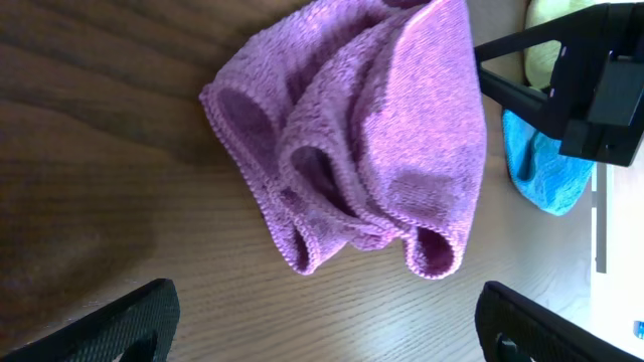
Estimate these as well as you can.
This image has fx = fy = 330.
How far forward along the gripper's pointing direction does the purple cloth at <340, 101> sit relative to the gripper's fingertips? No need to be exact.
2 inches
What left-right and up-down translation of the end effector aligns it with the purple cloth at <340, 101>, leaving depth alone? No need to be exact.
0 inches to the right, then 2 inches up
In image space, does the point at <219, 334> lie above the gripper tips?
no
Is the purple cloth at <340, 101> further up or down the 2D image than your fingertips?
up
